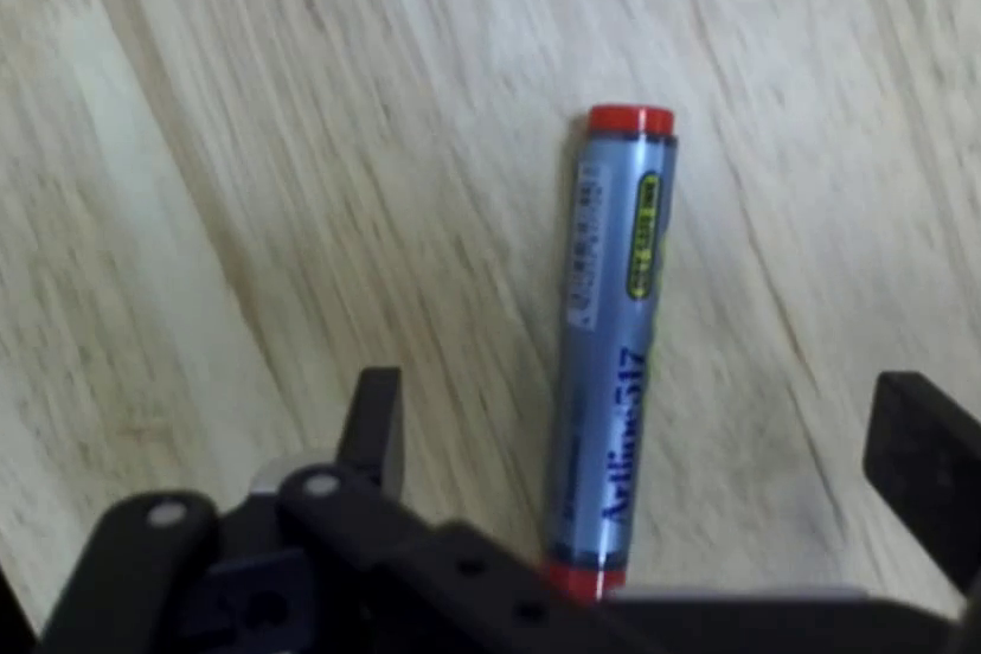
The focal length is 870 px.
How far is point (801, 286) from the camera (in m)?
0.19
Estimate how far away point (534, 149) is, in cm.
18.0
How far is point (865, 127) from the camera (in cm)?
18.3
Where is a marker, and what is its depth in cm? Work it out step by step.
Pixel: (623, 181)
Edges: (562, 347), (650, 357)
Size in the image = √((650 − 562)² + (357 − 347)²) = 89 px
Physical size ≈ 1.7 cm
Depth = focal length × physical size / size in the image = 870 × 1.7 / 89 = 16.6 cm
